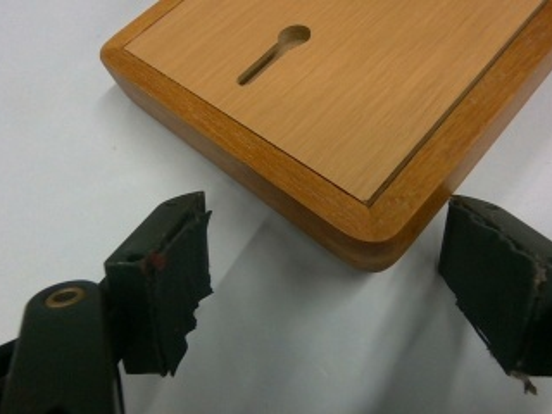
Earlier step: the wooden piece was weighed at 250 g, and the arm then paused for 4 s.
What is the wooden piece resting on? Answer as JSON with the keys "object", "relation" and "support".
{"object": "wooden piece", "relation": "on", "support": "white surface"}
Judging from the image, how far is the spot at (x=235, y=359) from the board near (x=340, y=112)? Answer in inches. Format: JSON
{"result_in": 2.9}
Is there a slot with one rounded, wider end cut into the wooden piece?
Yes, there is.
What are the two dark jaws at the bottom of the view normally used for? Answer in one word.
Gripping
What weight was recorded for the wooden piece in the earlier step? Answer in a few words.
250 g
how far away is the spot at (x=352, y=385) from the spot at (x=225, y=71)
Answer in inches. Format: JSON
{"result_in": 3.8}
